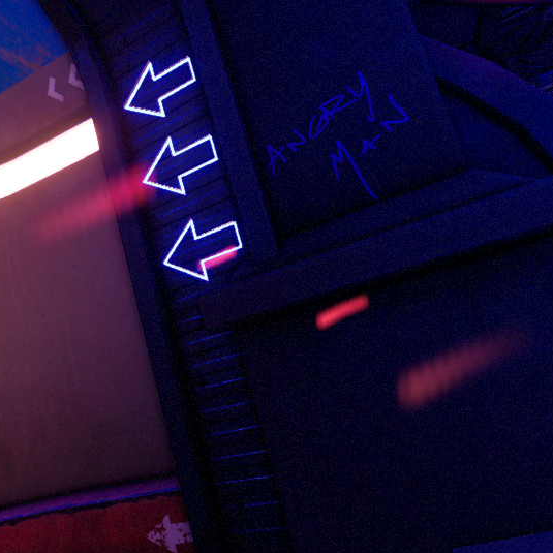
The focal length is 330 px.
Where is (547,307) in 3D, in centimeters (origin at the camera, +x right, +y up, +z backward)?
(282, -32, -350)

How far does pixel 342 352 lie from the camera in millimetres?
4120

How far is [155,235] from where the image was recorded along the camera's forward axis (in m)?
5.48

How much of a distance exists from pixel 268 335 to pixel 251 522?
2829mm

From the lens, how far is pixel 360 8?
464 cm

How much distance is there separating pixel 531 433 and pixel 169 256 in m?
5.20

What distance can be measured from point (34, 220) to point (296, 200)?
5.82 metres

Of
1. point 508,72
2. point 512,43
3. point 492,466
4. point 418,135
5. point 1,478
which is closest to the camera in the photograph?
point 492,466

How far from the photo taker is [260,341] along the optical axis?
14.6 feet

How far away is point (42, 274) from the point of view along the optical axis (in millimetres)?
6824

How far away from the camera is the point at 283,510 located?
429 centimetres

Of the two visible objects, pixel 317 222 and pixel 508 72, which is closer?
pixel 317 222

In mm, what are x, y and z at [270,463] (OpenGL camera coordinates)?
(-93, -2689, -4715)

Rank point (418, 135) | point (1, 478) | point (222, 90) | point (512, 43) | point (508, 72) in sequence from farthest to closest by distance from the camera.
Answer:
point (512, 43) → point (1, 478) → point (508, 72) → point (222, 90) → point (418, 135)

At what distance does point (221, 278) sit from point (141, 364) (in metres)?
2.55

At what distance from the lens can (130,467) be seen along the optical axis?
6054mm

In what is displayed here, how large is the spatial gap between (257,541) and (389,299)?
3.98 m

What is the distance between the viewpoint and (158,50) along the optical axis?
5590 millimetres

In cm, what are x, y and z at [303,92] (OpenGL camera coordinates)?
(39, 267, -485)

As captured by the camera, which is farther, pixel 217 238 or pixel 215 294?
pixel 217 238

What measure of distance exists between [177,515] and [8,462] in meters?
4.23

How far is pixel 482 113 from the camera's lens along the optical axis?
634cm

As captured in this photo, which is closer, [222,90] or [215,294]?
[215,294]
